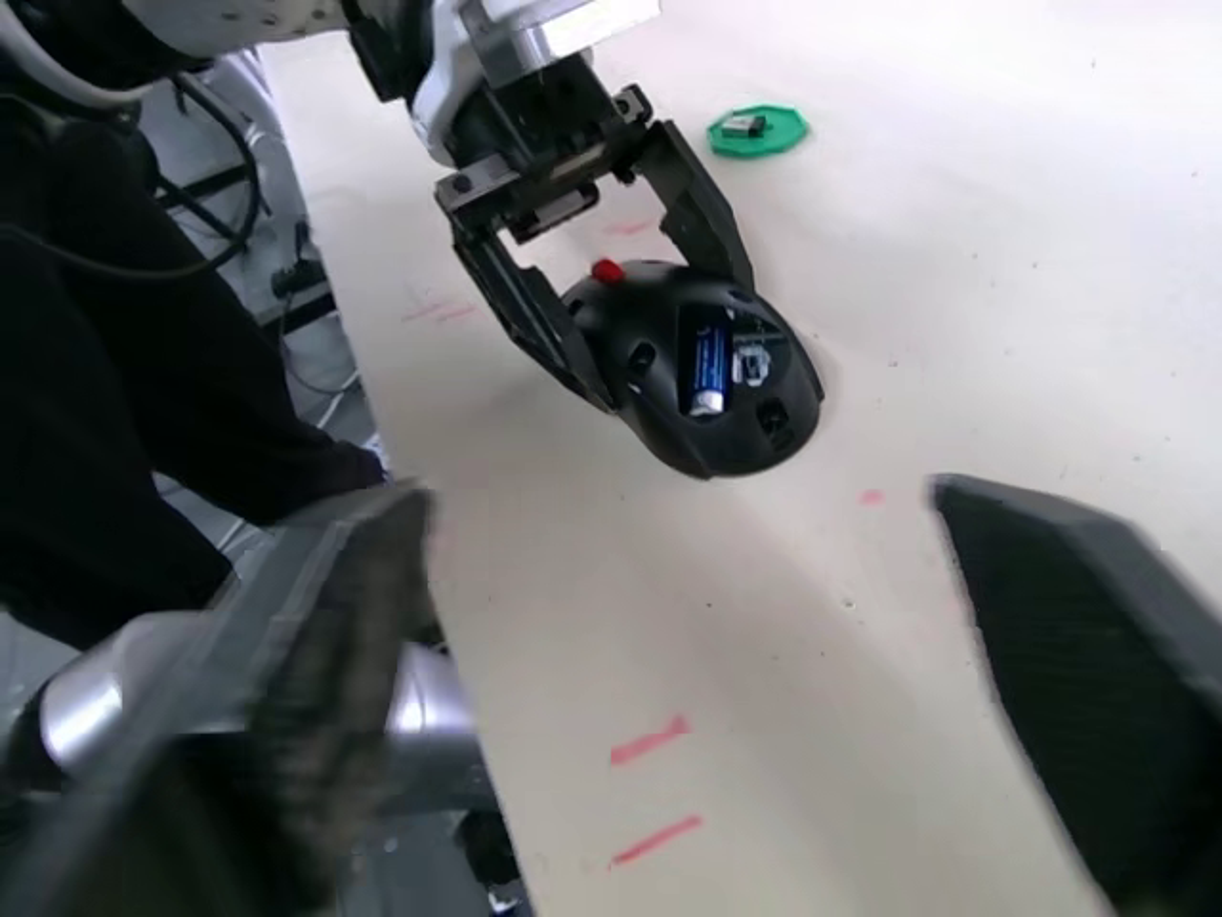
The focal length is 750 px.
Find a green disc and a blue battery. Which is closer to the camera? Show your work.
Green disc: at (739, 134), depth ≈ 35.6 cm
Blue battery: at (711, 383), depth ≈ 22.1 cm
Comparison: 22.1 < 35.6
Closer to the camera: blue battery
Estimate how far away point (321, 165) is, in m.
0.44
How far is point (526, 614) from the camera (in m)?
0.20
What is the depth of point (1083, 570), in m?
0.07
